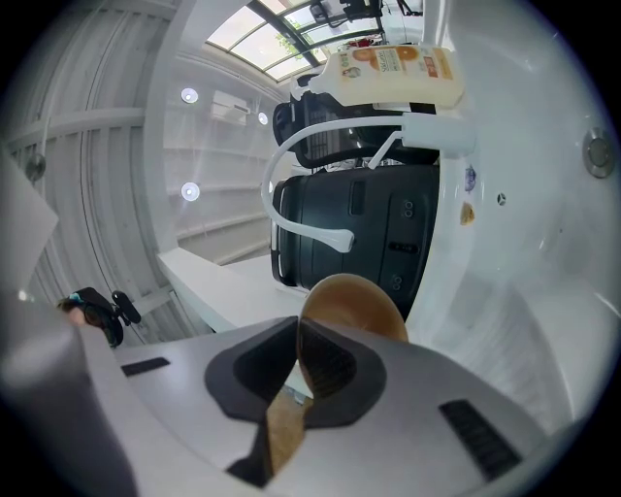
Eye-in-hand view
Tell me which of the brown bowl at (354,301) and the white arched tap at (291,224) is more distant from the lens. white arched tap
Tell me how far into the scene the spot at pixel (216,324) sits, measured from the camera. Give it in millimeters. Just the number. 532
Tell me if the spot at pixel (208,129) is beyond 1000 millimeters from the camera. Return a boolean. true
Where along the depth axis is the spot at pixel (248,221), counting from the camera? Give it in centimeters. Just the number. 499.3
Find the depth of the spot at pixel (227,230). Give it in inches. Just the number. 171.0
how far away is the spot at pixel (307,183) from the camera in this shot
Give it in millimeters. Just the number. 564
